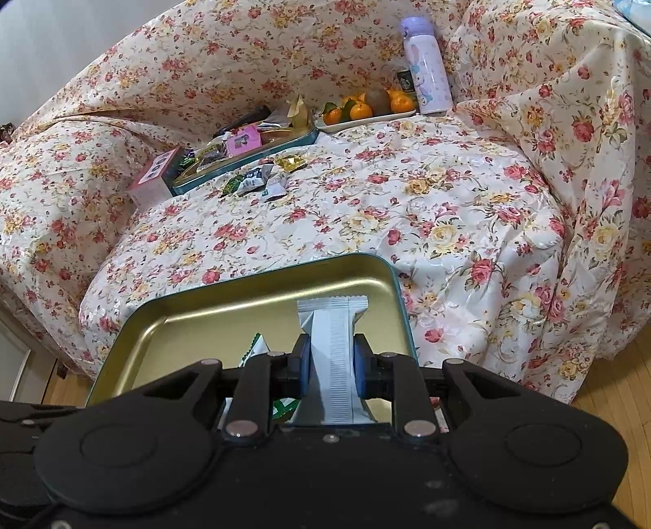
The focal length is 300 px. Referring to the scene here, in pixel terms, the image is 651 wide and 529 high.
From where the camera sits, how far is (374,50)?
0.485 m

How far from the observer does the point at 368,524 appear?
0.034 metres

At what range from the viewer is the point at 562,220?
23.8 cm

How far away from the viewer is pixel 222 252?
34.9 centimetres

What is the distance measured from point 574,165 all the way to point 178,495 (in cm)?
36.0

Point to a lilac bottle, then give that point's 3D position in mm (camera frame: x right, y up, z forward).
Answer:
[427, 77], at (162, 326, 430)

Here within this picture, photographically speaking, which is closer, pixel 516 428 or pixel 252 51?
pixel 516 428

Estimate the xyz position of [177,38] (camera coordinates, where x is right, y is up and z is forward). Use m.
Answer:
(-0.321, 0.470, 0.428)

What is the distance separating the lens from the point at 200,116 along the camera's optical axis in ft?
1.971

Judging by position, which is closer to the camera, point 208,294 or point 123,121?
point 208,294

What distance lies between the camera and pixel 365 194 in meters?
0.339

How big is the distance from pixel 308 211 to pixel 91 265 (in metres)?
0.461

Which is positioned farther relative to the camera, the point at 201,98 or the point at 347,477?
the point at 201,98

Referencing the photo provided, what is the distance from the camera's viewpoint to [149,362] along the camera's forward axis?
0.279 metres

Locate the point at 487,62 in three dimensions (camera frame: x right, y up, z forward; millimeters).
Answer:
(237, 316, 345)

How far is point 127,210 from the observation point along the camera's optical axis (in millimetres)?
558

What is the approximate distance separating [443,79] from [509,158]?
236 mm

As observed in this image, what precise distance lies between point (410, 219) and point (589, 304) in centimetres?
19.9

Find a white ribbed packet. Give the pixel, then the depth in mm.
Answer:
[332, 325], 139 mm
